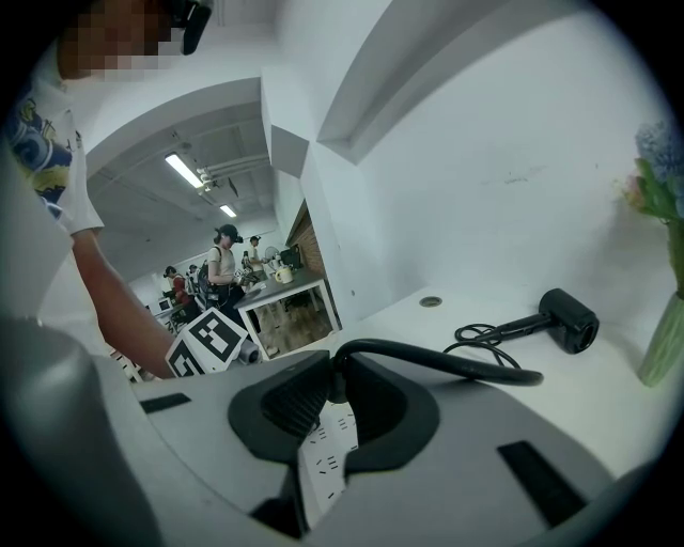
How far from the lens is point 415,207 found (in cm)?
50.6

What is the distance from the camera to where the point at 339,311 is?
115.4cm

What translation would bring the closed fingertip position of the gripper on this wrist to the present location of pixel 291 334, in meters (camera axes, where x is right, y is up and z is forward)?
(-0.689, -0.831, 1.983)

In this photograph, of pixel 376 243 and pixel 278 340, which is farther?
pixel 278 340

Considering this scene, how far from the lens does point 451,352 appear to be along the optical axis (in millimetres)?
255

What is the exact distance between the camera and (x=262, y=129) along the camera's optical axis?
2098mm

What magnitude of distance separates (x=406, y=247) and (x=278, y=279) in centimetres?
133.6

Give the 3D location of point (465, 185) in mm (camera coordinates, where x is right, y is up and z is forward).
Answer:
(317, 220, 325)

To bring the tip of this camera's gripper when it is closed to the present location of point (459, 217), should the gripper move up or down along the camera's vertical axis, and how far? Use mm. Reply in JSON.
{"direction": "up", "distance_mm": 201}

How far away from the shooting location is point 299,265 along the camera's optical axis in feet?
10.74

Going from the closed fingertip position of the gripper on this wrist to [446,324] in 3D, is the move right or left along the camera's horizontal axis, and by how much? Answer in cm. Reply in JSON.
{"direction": "right", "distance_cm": 25.7}

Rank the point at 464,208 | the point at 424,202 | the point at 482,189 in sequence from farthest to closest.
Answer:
1. the point at 424,202
2. the point at 464,208
3. the point at 482,189

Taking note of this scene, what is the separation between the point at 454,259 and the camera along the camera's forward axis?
42.7 centimetres

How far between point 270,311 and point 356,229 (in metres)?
3.16

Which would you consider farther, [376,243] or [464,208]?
[376,243]

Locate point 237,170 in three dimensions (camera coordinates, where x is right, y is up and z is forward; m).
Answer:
(-2.133, 2.071, 2.661)

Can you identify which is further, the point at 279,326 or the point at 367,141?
the point at 279,326

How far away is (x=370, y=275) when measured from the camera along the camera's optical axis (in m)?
0.79

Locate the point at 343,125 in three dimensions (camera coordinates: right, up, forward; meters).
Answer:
(0.009, 0.647, 0.572)

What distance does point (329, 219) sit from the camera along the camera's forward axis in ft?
2.40

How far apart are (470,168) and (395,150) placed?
11.22 inches

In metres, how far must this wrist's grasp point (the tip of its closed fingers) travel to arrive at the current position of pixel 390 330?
0.33

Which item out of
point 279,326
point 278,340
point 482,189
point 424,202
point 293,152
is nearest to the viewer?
point 482,189

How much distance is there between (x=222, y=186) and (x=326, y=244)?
4.05m

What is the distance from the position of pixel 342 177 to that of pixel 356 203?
0.14 meters

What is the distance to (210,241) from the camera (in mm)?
4481

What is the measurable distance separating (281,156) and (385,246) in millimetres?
810
